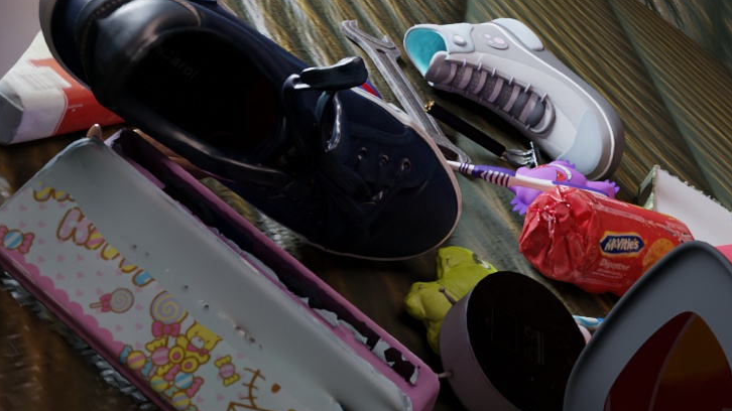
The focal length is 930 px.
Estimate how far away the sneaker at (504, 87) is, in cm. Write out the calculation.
Opposite edges: (408, 29), (621, 156)
Actual span across the line of sight: about 26.5 cm
Span in pixels = sqrt((621 - 408)^2 + (156 - 29)^2) = 248 px
Distance from the camera = focal length * actual span / span in pixels = 930 * 26.5 / 248 = 99.4 cm
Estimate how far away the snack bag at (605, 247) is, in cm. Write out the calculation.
Opposite edges: (540, 194), (692, 239)
Actual span across the line of sight: about 13.3 cm
Span in pixels = sqrt((692 - 540)^2 + (239 - 194)^2) = 159 px
Distance from the camera = focal length * actual span / span in pixels = 930 * 13.3 / 159 = 77.8 cm
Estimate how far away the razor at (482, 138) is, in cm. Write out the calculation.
Opposite edges: (425, 109), (540, 160)
Actual span across the line of sight: about 12.4 cm
Span in pixels = sqrt((540 - 425)^2 + (160 - 109)^2) = 126 px
Distance from the camera = focal length * actual span / span in pixels = 930 * 12.4 / 126 = 91.5 cm
